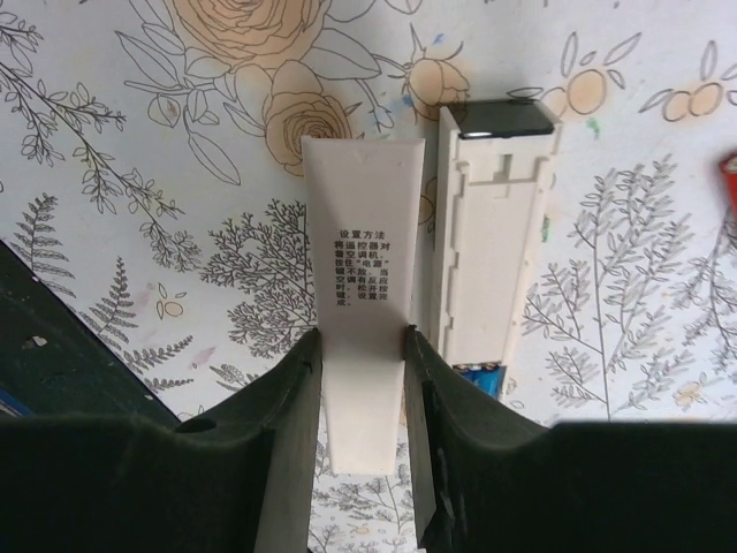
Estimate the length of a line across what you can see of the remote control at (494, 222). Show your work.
Physical size ≈ 9.0 cm
Opposite edges: (487, 366), (501, 99)
Size in pixels = √((501 − 487)² + (366 − 99)²) = 267 px
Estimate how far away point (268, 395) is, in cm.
9.0
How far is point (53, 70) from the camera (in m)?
0.122
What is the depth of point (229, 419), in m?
0.075
